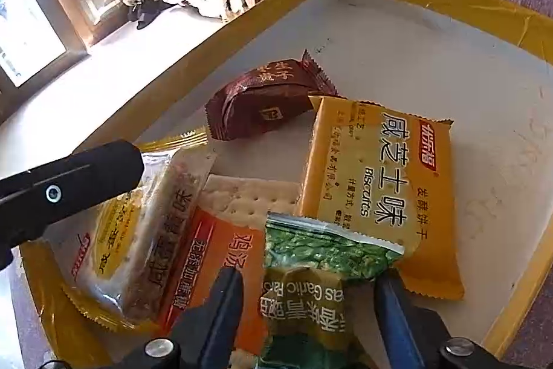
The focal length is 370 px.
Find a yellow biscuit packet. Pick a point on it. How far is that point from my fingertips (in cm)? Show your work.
Where the fingertips would meet: pixel (309, 283), depth ≈ 12.9 cm
Yellow biscuit packet: pixel (381, 188), depth ≈ 15.6 cm
Ahead = object depth - fingertip depth = 15.6 - 12.9 = 2.7 cm
Right of the fingertips ≈ 3.1 cm
Down from the fingertips ≈ -3.3 cm
Distance = √(ahead² + right² + down²) = √(2.7² + 3.1² + (-3.3)²) = 5.3 cm
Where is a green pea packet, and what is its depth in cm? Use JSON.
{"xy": [320, 309], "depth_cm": 11.0}
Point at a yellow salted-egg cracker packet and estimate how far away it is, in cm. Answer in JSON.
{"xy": [127, 230], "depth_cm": 15.7}
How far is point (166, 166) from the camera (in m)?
0.164
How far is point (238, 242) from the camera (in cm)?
16.3
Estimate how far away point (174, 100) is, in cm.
23.6
